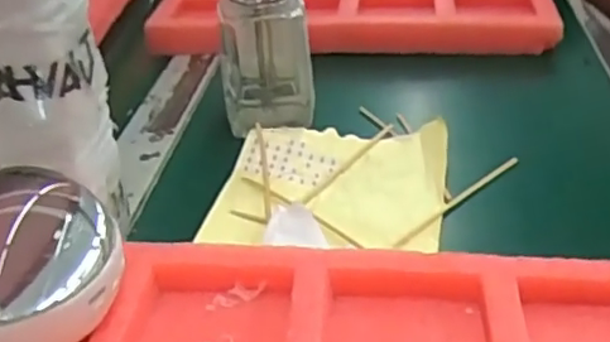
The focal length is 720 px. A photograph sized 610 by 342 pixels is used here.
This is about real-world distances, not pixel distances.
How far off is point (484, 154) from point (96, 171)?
33.8cm

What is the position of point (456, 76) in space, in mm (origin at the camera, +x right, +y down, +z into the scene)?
(118, -74, 560)

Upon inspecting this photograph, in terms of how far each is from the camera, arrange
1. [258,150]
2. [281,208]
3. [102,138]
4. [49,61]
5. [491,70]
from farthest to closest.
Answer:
[491,70], [258,150], [281,208], [102,138], [49,61]

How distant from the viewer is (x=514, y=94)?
555mm

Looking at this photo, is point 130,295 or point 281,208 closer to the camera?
point 130,295

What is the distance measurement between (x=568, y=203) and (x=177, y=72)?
13.20 inches

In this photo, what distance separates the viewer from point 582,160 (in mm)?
581

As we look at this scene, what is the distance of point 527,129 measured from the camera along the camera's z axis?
1.864 ft

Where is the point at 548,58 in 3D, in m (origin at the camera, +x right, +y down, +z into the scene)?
(0.189, -0.087, 0.557)

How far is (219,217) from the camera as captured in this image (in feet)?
1.29

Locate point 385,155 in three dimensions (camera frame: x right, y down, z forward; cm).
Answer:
(4.9, -0.9, 44.2)

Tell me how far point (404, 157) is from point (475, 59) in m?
0.16

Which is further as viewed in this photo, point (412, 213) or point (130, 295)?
point (412, 213)

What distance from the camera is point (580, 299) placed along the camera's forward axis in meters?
0.31

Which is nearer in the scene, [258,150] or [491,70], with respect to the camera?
[258,150]

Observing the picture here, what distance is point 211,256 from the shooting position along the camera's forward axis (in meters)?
0.33

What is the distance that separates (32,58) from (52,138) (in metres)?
0.04

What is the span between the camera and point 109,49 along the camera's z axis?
65.3 cm

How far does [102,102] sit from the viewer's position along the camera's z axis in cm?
34.8

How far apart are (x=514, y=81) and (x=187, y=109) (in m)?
0.25

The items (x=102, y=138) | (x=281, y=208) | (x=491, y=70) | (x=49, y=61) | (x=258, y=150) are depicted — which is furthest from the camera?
(x=491, y=70)

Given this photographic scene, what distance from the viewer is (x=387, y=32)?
1.840 feet

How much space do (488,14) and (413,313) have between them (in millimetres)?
338
